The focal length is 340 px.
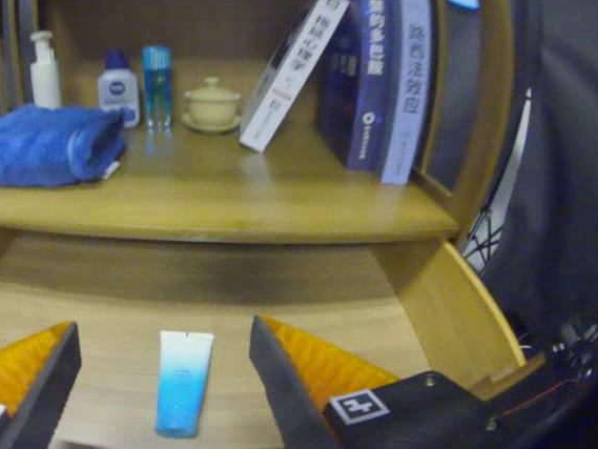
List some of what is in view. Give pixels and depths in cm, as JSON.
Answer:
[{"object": "smooth matt wooden drawer", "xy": [115, 308], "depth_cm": 31.0}, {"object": "soft cloth towel", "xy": [40, 145], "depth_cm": 23.8}, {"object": "glossy plastic tube", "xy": [184, 382], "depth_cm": 23.3}]

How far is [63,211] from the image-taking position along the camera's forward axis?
0.24m

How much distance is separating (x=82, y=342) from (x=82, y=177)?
0.19 m

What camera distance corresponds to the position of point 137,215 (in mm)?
262

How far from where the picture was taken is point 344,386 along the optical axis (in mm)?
103

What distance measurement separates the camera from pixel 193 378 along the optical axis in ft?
0.79

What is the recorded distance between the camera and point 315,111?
0.57 meters

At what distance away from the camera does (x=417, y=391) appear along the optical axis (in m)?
0.09

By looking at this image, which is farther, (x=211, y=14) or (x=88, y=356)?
(x=211, y=14)

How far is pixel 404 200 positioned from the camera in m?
0.37

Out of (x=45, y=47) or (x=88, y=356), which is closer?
(x=88, y=356)

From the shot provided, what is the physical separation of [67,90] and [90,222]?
38.0 centimetres

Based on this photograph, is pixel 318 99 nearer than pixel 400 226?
No

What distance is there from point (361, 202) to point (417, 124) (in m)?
0.12

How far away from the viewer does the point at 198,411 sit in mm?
216

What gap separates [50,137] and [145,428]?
0.31 metres

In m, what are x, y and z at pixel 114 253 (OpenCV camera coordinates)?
(-0.227, 0.046, 0.383)

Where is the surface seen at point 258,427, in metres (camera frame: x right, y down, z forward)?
(-0.013, 0.191, 0.238)
